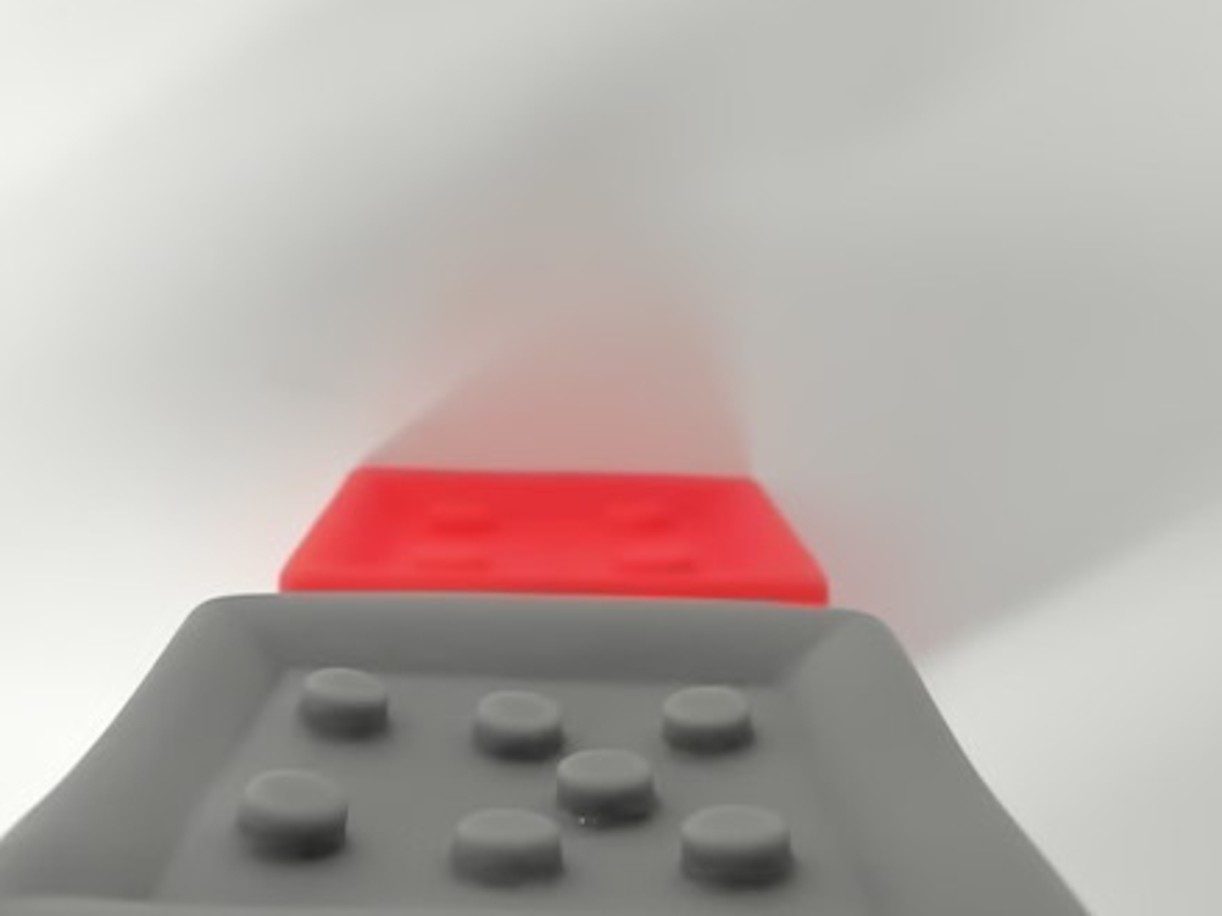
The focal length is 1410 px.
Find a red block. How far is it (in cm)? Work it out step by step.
Location: (655, 535)
Edge pixels: (314, 527), (801, 540)
Size in the image = √((801 - 314)² + (540 - 527)²) = 487 px
Physical size ≈ 5.5 cm
Depth = focal length · physical size / size in the image = 1410 · 5.5 / 487 = 15.9 cm
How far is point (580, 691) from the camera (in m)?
0.099
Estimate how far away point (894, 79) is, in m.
0.174
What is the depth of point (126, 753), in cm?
8.5
